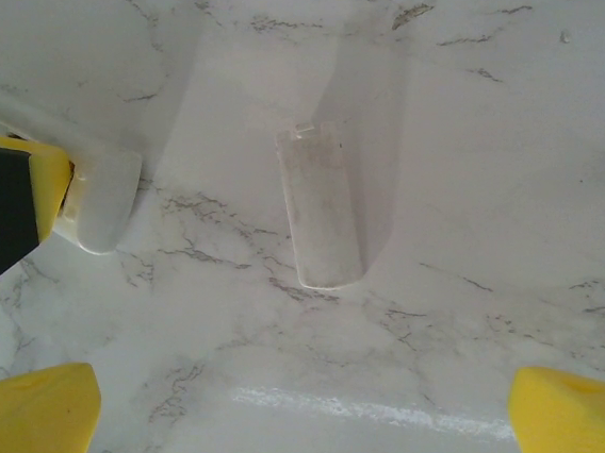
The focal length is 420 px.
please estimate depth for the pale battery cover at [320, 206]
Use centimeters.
roughly 15.4 cm
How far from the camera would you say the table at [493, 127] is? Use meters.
roughly 0.138 m
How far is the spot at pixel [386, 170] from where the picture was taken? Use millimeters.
roughly 151 mm
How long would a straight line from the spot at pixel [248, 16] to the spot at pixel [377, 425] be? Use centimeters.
roughly 16.8 cm
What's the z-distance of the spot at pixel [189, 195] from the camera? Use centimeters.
roughly 18.3 cm
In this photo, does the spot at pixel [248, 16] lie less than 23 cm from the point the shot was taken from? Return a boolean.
true
